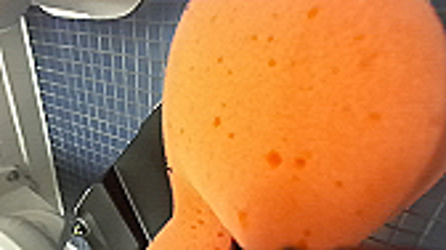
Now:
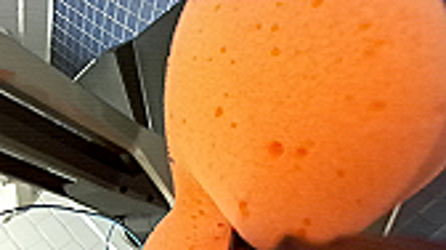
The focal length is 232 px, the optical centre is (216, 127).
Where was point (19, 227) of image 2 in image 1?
out of view
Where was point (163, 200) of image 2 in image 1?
out of view
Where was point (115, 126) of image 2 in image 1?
out of view
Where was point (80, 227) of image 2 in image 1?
out of view
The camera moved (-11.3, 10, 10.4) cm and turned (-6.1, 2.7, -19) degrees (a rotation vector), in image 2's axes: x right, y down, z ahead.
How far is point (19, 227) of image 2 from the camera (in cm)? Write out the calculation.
Same point in image 1: out of view, so can't triangulate
Depth: about 93.3 cm
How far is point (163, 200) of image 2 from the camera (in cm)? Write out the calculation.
Same point in image 1: out of view, so can't triangulate
Depth: about 26.6 cm
